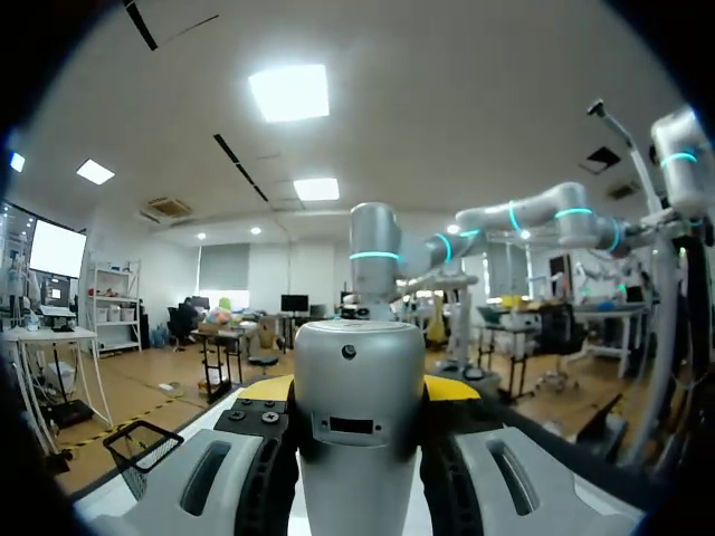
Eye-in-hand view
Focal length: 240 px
sensor-to-spot at pixel (228, 276) distance: 15.5 feet
the spot at pixel (560, 240) camera distance: 1.6 feet
the spot at pixel (295, 121) ↔ the spot at pixel (428, 229) distance: 12.2 feet
the spot at pixel (245, 373) depth from viewpoint: 9.1 feet
camera depth of the spot at pixel (428, 229): 16.0 feet
direct distance the spot at pixel (560, 240)–the spot at pixel (504, 118): 6.5 feet
the spot at pixel (199, 104)/the spot at pixel (504, 118) farther from lens: The spot at pixel (504, 118)
spatial distance the spot at pixel (228, 276) to the spot at pixel (199, 104): 13.4 feet
